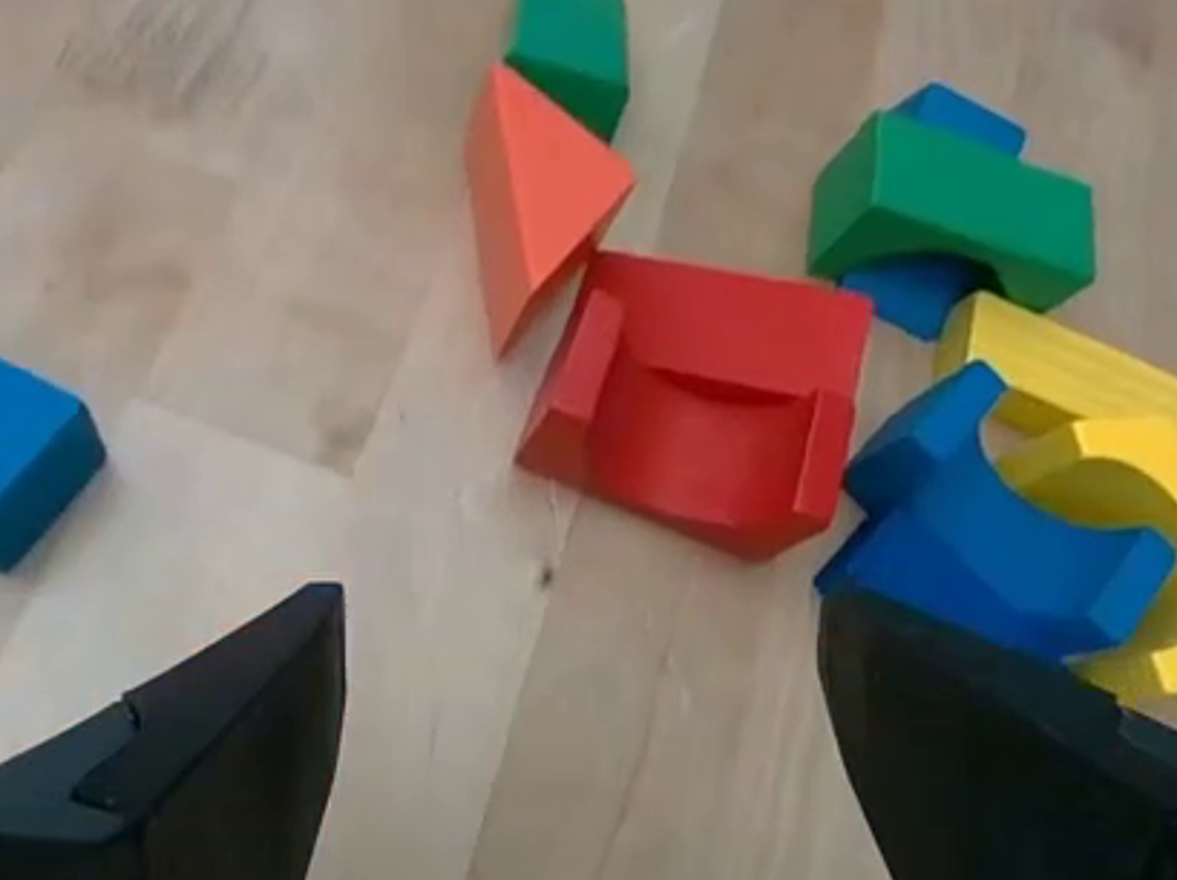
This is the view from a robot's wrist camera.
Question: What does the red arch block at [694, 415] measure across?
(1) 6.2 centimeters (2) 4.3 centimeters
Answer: 1

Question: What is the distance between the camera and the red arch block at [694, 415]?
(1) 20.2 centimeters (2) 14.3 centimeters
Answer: 1

